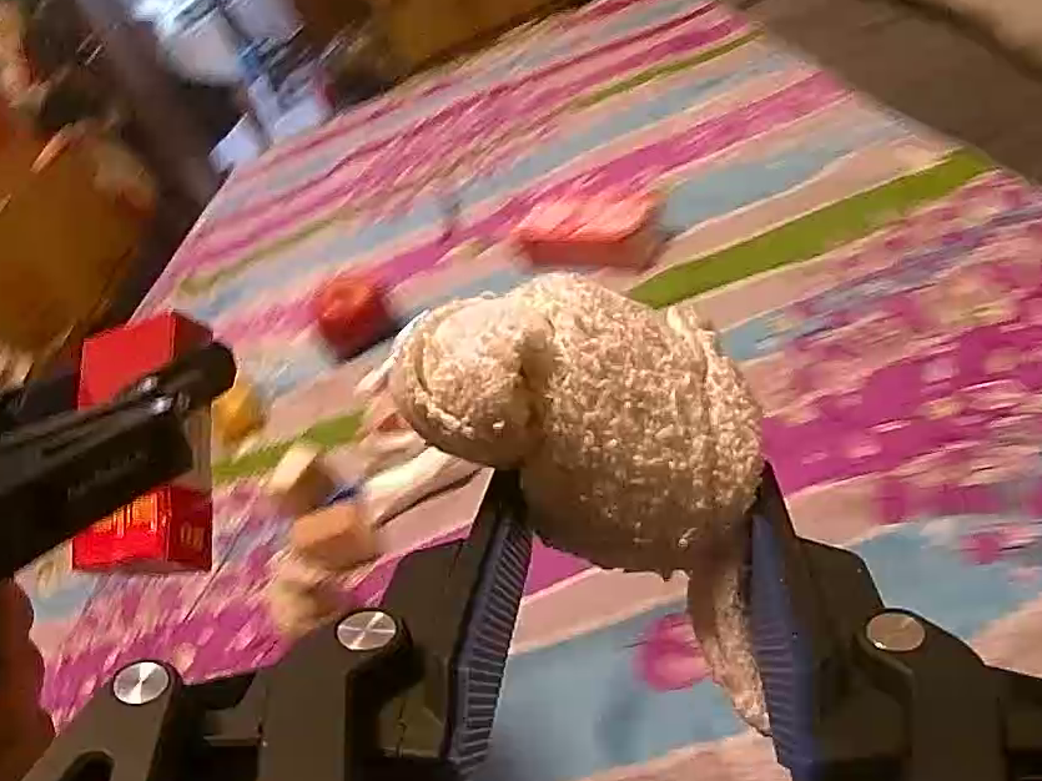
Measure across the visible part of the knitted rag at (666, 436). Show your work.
Actual size ≈ 3.9 cm
Opposite edges: (566, 550), (731, 363)
Size in the image = sqrt((731 - 566)^2 + (550 - 363)^2) = 249 px
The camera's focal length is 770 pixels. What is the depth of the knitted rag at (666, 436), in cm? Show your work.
Depth = focal length * actual size / size in the image = 770 * 3.9 / 249 = 12.1 cm
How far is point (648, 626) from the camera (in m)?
0.347
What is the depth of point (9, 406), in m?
0.203
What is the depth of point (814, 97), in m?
0.758
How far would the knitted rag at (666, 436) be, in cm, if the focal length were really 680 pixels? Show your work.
Depth = focal length * actual size / size in the image = 680 * 3.9 / 249 = 10.7 cm
